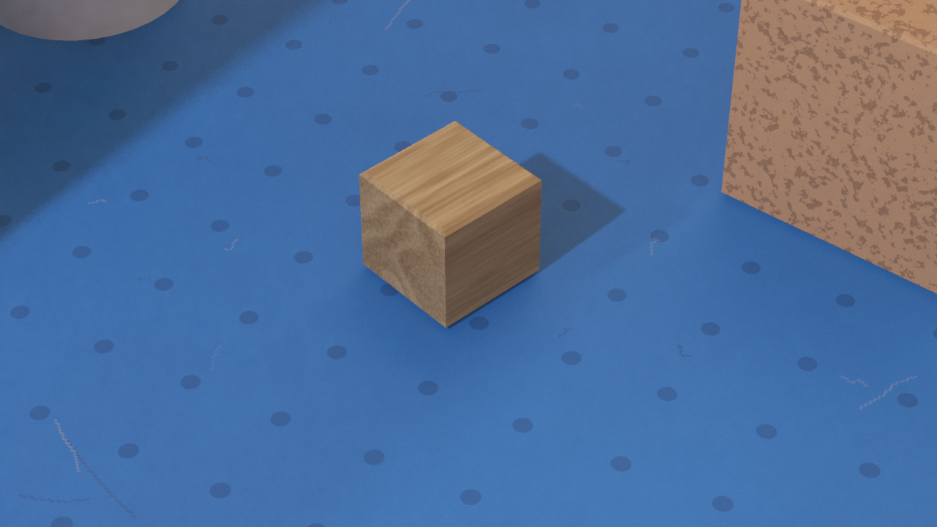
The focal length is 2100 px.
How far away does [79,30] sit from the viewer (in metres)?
0.49

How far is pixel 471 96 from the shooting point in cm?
47.6

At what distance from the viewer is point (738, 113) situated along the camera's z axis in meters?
0.43

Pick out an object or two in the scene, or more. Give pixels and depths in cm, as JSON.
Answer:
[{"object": "block", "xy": [450, 222], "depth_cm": 40.5}]

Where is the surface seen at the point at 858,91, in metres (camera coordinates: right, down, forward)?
(0.076, -0.034, 0.410)

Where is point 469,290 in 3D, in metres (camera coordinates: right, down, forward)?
(0.000, 0.005, 0.418)

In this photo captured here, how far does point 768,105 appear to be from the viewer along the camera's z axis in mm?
427

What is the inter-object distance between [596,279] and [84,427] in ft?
0.35

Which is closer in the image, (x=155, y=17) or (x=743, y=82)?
(x=743, y=82)

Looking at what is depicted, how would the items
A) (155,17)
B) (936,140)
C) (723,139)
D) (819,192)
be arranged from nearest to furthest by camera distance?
(936,140)
(819,192)
(723,139)
(155,17)

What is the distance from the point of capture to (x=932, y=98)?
1.310ft

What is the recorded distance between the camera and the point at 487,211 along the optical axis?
0.41 meters

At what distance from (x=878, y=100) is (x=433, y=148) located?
0.289ft

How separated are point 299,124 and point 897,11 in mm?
138

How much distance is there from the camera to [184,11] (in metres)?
0.50

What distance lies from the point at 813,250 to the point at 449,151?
0.08 metres

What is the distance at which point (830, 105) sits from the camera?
0.42 m

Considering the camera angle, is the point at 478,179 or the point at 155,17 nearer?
the point at 478,179
